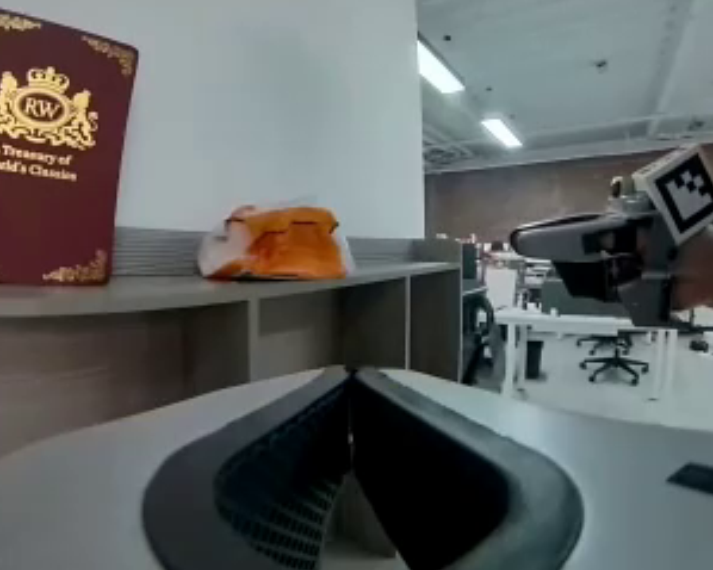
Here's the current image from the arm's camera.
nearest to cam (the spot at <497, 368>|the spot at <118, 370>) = the spot at <118, 370>
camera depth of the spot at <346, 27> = 24.4 inches
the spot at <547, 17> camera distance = 76.5 inches
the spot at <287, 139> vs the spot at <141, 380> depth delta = 5.5 inches
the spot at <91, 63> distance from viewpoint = 9.1 inches
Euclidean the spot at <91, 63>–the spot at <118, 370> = 12.5 inches
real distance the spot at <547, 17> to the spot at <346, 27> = 92.1 inches
